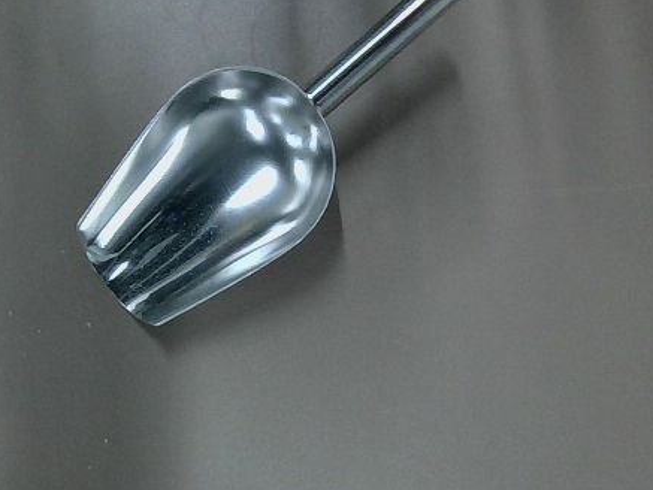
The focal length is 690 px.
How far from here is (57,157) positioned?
0.372 meters

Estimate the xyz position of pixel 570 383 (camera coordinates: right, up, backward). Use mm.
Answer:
(127, -73, -371)

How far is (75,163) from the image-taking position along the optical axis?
37.2 cm

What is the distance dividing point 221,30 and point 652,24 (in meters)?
0.237

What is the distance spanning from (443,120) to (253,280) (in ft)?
0.444

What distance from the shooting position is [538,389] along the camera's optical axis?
14.57 inches

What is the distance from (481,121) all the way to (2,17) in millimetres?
273

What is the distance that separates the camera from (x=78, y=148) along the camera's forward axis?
14.67 inches

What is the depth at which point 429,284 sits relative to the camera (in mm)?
373

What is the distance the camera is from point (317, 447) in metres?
0.362

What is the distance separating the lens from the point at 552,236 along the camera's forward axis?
0.379m

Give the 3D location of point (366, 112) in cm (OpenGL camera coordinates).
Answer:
(2.2, 7.3, -38.2)

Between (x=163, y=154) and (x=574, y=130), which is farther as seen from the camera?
(x=574, y=130)

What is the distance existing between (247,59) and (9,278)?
0.580 ft

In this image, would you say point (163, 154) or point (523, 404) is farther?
point (523, 404)

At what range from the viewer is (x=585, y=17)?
0.392 metres

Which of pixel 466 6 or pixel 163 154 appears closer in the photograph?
pixel 163 154

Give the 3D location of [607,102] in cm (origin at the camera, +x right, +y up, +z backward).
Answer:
(15.3, 7.8, -38.8)

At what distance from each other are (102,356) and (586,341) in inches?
10.11

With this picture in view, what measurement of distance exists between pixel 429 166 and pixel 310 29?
0.332ft

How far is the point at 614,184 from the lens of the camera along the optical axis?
15.09 inches
